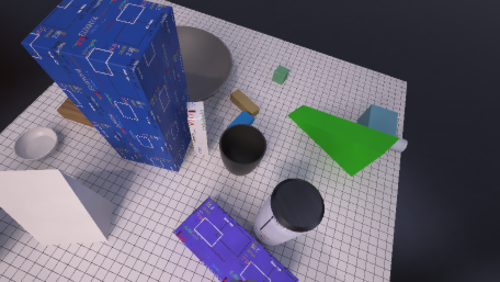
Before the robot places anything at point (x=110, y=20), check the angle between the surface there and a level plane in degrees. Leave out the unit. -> 0
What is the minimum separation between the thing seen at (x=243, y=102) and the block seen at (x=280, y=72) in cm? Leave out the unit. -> 8
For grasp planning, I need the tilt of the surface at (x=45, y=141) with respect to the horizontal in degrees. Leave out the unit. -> 2
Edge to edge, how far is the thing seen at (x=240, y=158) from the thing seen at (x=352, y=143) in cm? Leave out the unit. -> 10
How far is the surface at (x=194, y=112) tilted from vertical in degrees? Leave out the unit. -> 89
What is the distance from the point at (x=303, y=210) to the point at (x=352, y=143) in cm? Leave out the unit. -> 18
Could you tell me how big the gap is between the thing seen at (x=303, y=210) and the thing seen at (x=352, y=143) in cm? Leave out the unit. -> 14
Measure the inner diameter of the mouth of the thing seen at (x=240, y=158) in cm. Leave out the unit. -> 6
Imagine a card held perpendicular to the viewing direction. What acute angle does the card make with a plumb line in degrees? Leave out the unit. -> 59
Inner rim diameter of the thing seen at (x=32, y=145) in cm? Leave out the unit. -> 6
